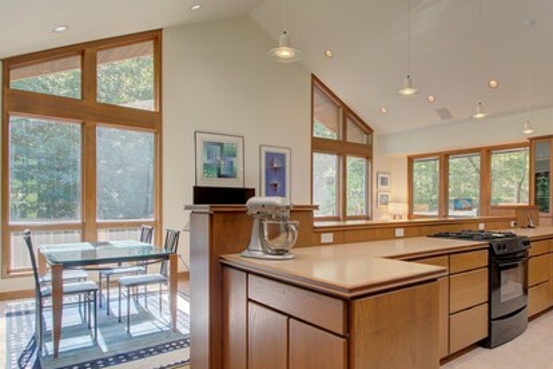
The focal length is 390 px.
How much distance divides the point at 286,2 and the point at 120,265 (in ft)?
15.0

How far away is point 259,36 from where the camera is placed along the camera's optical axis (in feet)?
23.4

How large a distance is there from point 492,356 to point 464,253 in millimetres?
894

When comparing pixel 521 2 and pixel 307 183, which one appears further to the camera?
pixel 307 183

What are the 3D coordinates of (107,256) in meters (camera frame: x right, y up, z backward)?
(-1.49, -0.65, -3.63)

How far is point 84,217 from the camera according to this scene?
5.65m

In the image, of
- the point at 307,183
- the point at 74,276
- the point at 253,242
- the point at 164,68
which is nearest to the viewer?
the point at 253,242

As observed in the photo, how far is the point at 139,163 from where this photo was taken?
6105mm

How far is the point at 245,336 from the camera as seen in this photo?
2.11 meters

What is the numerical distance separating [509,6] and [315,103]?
162 inches

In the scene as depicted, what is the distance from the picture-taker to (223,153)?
21.7 ft

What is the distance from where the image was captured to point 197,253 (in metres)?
2.53

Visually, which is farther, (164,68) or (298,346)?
(164,68)

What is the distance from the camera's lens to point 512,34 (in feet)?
16.2

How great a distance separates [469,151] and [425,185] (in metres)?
1.36

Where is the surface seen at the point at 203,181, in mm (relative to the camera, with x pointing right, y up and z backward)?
(-1131, 36, -6401)

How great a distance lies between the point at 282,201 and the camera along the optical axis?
2260 mm

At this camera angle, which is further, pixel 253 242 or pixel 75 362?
pixel 75 362

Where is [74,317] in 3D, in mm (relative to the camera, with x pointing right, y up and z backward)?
(-2145, -1445, -4351)

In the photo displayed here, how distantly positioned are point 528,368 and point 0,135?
20.3ft

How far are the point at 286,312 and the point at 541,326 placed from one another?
10.4 ft

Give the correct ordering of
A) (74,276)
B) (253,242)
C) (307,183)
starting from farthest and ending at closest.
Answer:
(307,183)
(74,276)
(253,242)

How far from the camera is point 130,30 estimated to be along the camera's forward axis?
583cm
